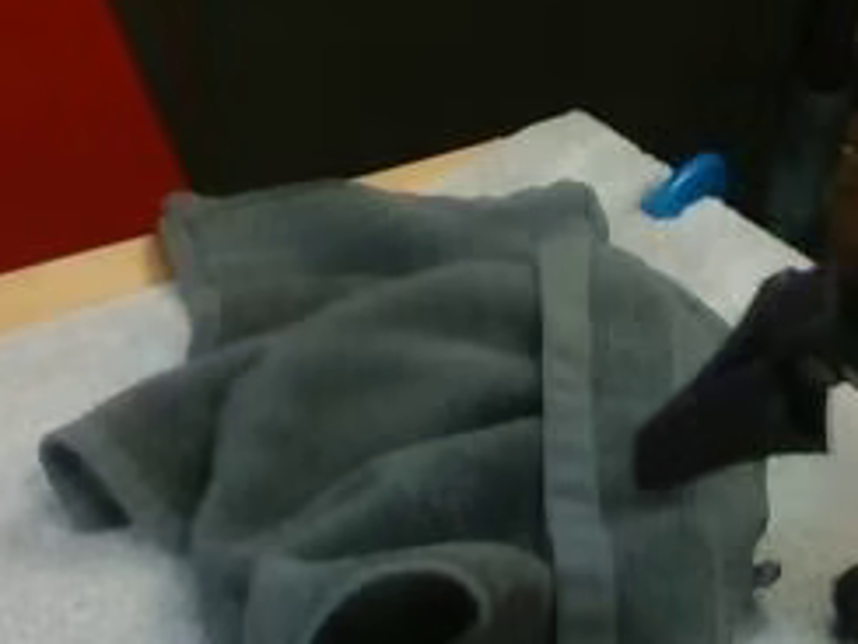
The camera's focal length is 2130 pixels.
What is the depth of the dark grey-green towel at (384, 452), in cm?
66.0
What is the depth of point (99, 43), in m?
1.093
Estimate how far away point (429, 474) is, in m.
0.610
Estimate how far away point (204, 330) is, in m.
0.677
